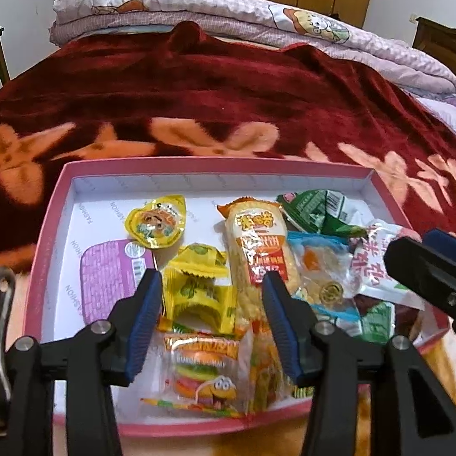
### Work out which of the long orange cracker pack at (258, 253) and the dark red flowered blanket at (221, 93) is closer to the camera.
The long orange cracker pack

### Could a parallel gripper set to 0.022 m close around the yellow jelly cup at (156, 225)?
Nope

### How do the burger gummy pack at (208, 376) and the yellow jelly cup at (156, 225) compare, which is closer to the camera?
The burger gummy pack

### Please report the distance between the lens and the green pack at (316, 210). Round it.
~0.18 m

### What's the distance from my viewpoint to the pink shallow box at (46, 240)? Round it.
~0.14 m

